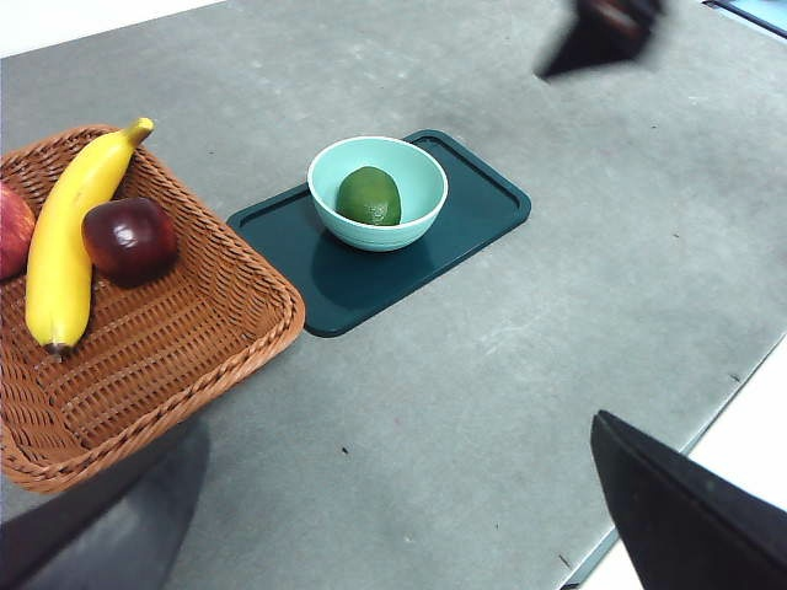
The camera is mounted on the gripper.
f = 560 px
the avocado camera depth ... 48 cm
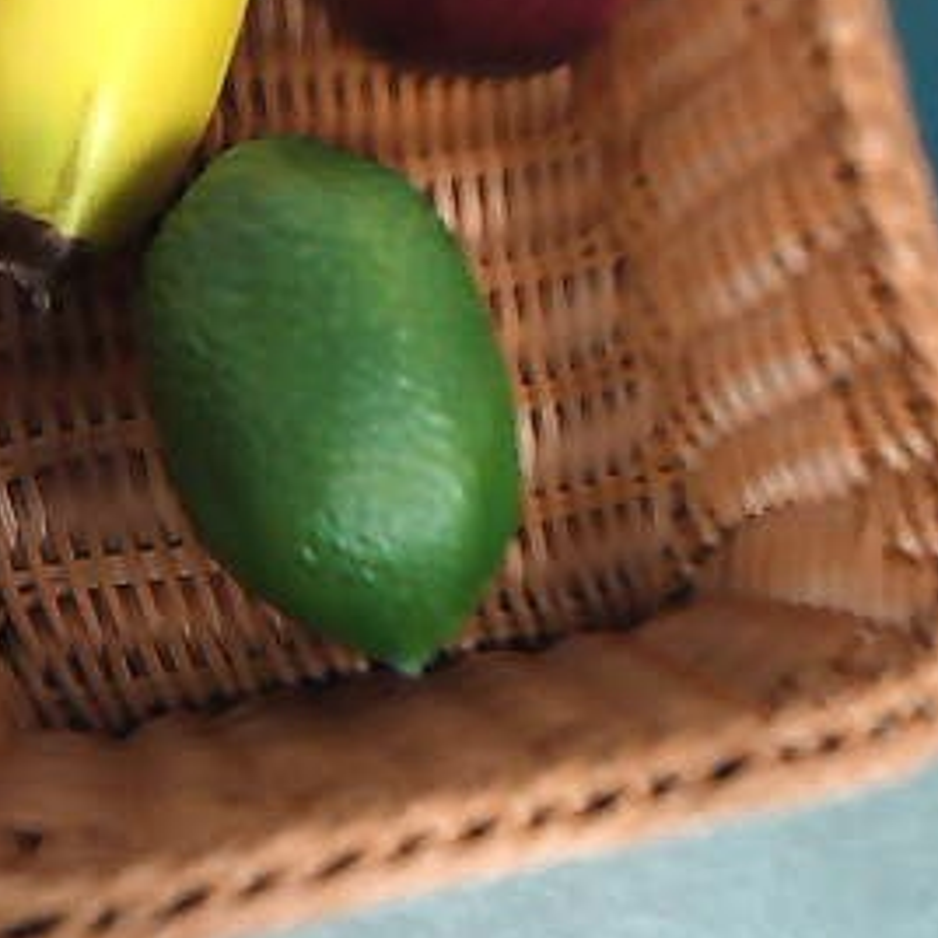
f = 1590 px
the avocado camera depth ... 24 cm
